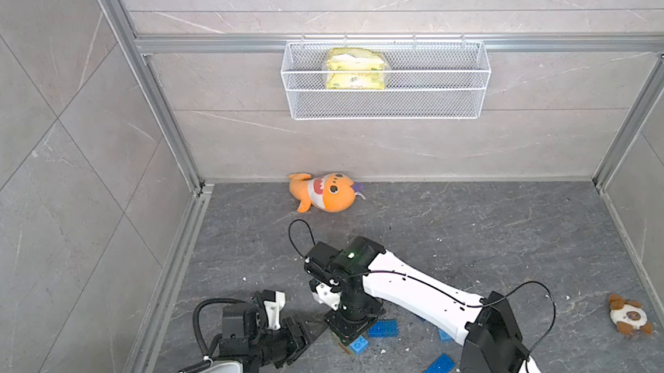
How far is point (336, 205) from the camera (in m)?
1.101
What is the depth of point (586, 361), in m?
0.900
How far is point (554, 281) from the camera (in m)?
1.024
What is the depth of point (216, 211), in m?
1.169
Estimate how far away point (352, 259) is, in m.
0.669
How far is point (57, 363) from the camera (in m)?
0.746
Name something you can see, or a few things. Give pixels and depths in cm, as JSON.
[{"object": "blue lego brick", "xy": [439, 368], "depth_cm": 86.8}, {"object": "blue small lego brick", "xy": [383, 328], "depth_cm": 92.8}, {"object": "orange plush fish toy", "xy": [334, 193], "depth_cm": 108.4}]
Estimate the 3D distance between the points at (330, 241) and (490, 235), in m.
0.419
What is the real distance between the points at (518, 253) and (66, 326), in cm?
97.6
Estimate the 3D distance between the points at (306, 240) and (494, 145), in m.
0.578
